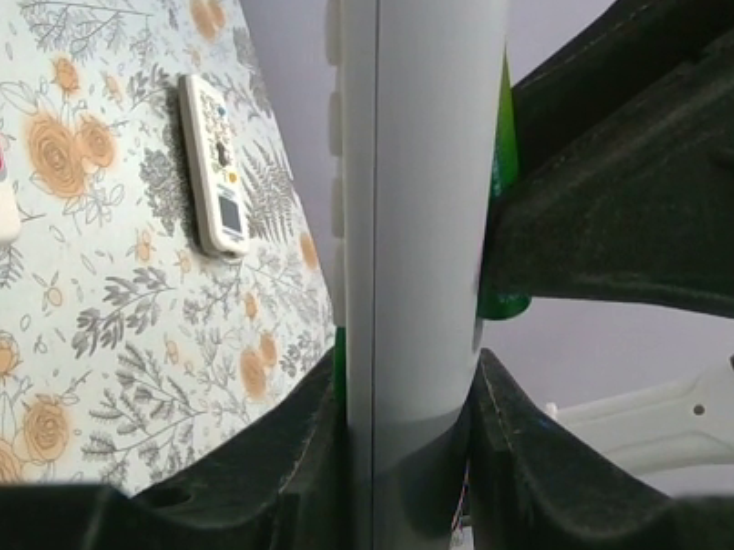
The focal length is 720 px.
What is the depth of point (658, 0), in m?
0.116
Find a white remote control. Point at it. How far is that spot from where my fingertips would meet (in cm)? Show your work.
Where the fingertips would meet: at (412, 362), depth ≈ 14.9 cm
White remote control: at (208, 133), depth ≈ 50.5 cm
Ahead = object depth - fingertip depth = 50.5 - 14.9 = 35.6 cm
Right of the fingertips ≈ -14.8 cm
Down from the fingertips ≈ -11.9 cm
Total distance = √(ahead² + right² + down²) = √(35.6² + (-14.8)² + (-11.9)²) = 40.3 cm
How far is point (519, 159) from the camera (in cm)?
11.2
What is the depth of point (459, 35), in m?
0.076
